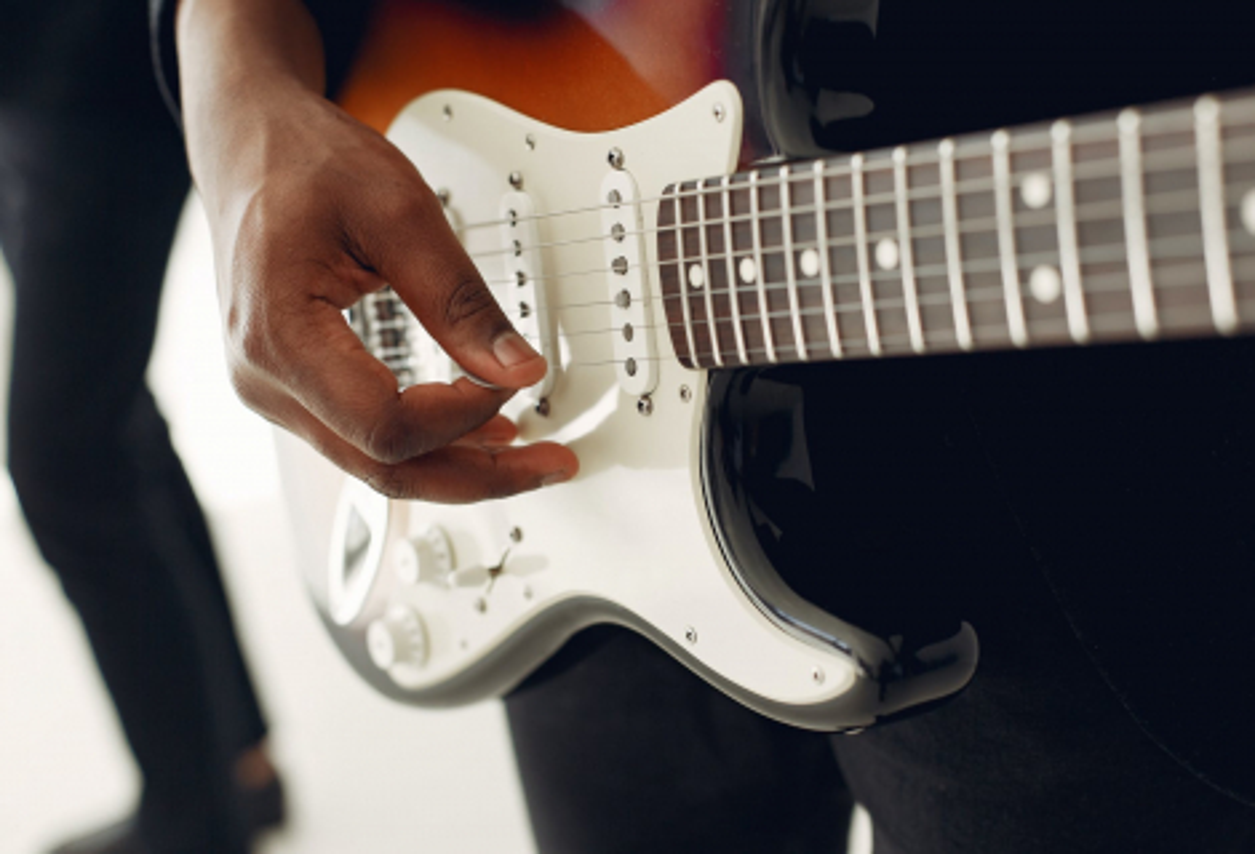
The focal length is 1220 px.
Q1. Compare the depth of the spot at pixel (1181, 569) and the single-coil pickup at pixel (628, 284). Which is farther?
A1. the single-coil pickup at pixel (628, 284)

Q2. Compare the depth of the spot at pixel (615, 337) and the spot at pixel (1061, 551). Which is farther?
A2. the spot at pixel (615, 337)

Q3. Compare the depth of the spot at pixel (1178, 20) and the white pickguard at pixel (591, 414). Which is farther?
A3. the white pickguard at pixel (591, 414)

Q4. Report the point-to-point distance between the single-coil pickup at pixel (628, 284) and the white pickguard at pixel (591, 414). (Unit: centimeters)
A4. 5.6 cm

